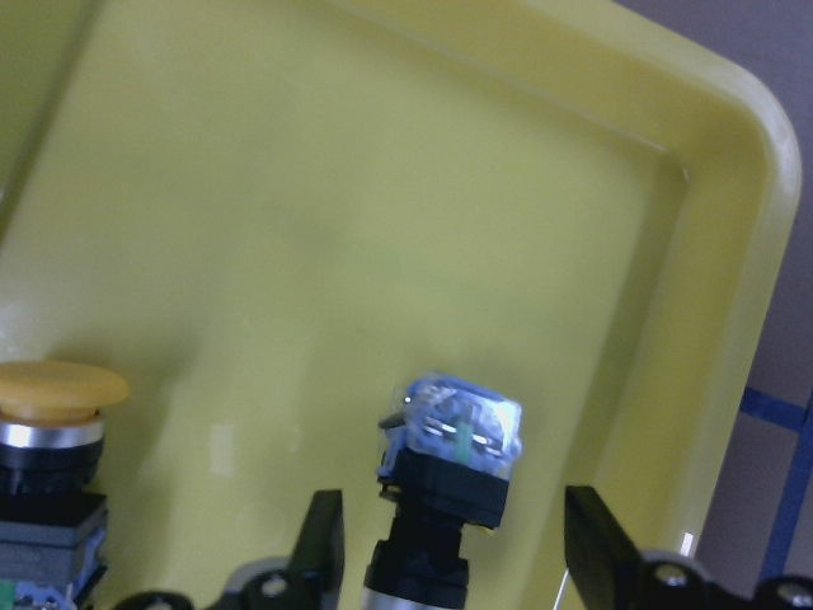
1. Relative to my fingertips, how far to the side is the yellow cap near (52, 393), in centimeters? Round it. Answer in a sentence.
Seen from the wrist camera, the yellow cap near (52, 393) is offset from the fingertips by 11 centimeters left.
